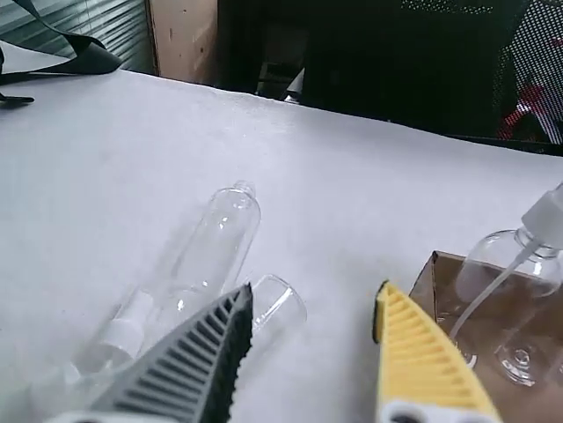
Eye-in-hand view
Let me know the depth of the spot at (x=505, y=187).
I'd estimate 15.8 inches.
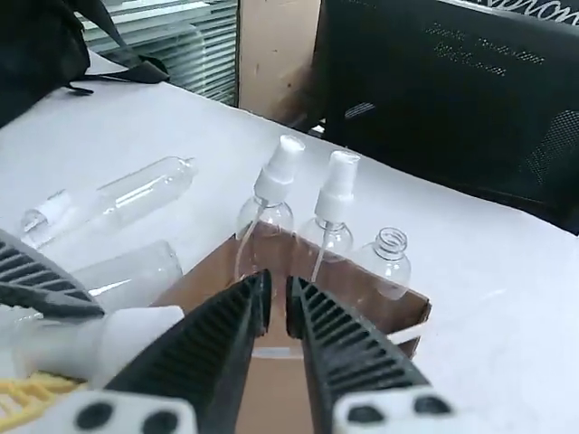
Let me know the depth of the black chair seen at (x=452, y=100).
I'd estimate 22.8 inches.
